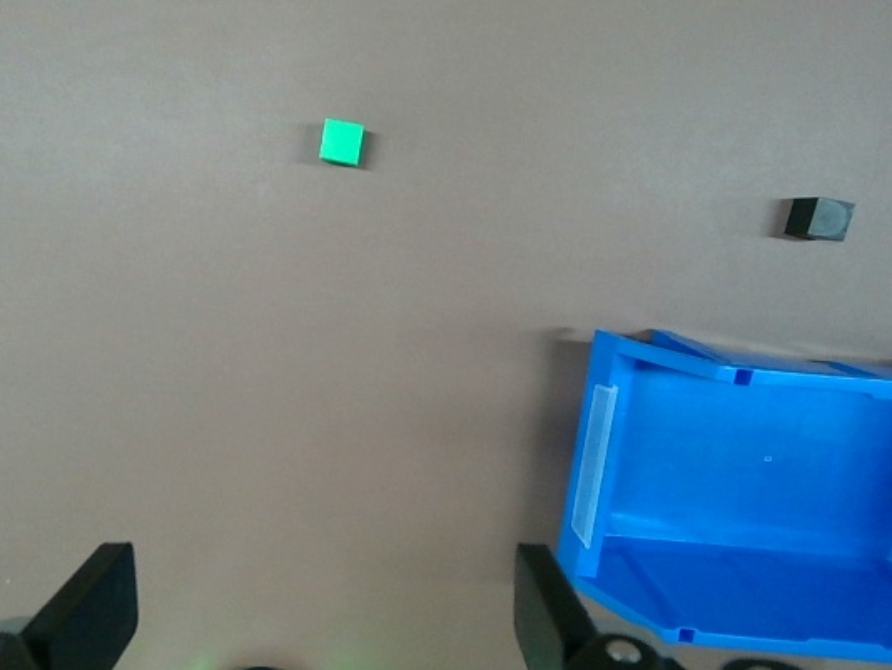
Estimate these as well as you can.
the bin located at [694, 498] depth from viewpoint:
66.4 cm.
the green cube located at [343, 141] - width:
3.7 cm.
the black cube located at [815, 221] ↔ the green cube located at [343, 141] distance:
43.0 cm.
